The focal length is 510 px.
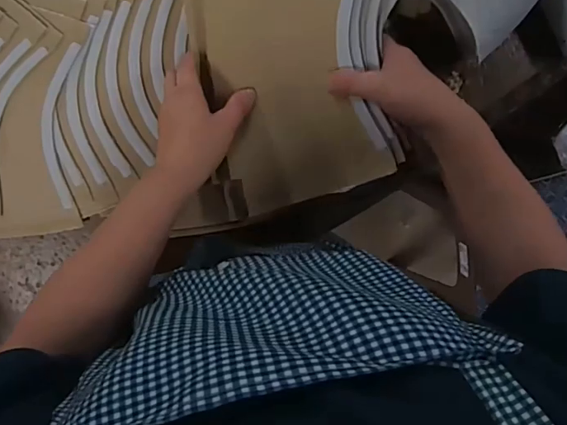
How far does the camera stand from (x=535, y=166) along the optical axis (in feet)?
3.390

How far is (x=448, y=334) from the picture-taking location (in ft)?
0.896

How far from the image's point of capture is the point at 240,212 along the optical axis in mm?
509

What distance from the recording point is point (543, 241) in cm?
36.9

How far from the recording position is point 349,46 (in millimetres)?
449

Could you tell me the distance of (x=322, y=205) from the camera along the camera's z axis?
52.5cm

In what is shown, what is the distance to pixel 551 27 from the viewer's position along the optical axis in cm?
54.9

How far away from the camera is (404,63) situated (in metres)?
0.443

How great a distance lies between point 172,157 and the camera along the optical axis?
422 millimetres
